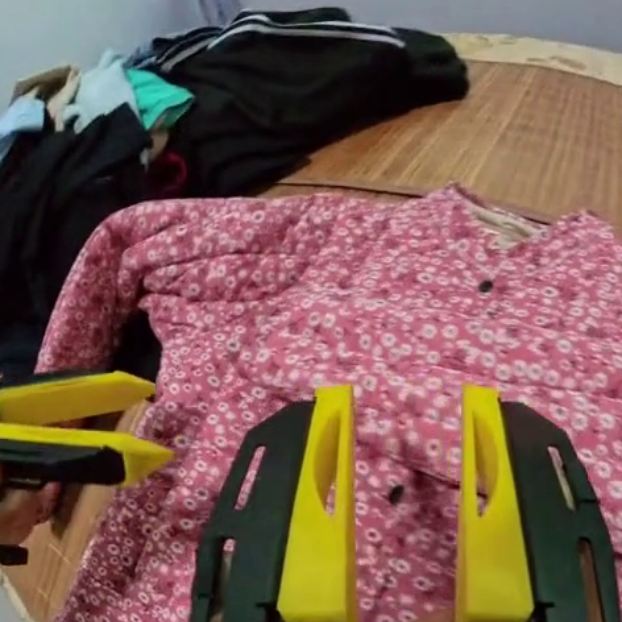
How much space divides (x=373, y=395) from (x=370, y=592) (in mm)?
173

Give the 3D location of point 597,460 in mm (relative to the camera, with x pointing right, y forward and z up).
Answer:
(216, 206, -105)

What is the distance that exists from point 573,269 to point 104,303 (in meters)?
0.617

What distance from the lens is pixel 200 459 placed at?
1.232 ft

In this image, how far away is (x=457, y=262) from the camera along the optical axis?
0.434 metres

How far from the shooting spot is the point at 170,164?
700 mm

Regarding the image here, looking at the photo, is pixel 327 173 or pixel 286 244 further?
pixel 327 173

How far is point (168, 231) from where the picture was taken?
491mm

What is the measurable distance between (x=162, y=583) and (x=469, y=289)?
1.572ft

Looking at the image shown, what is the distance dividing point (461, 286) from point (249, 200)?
0.973ft

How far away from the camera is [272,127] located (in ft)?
2.335

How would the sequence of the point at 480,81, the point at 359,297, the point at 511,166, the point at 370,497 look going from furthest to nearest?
the point at 480,81 → the point at 511,166 → the point at 359,297 → the point at 370,497

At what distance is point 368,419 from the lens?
1.005ft

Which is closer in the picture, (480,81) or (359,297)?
(359,297)

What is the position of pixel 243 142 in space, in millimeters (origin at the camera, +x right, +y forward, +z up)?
(-143, 713, 328)

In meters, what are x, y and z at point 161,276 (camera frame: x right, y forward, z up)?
(-0.201, 0.496, 0.053)

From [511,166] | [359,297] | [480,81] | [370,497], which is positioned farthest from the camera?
[480,81]

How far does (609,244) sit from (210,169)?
677mm

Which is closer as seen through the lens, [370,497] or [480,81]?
[370,497]

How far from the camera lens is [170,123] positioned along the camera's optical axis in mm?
686

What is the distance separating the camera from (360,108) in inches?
30.10

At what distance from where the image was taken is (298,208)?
0.517 m

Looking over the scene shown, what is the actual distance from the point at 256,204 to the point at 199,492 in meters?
0.354
